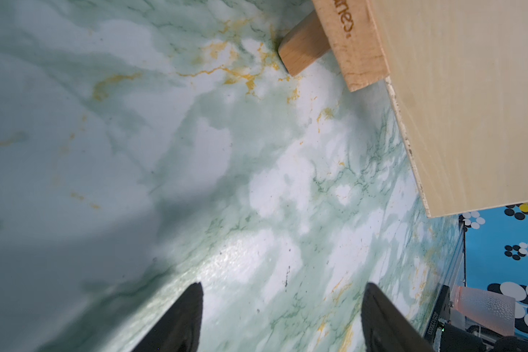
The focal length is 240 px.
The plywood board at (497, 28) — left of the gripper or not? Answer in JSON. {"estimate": false}
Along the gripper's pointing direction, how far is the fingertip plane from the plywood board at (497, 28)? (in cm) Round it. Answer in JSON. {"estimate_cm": 6}
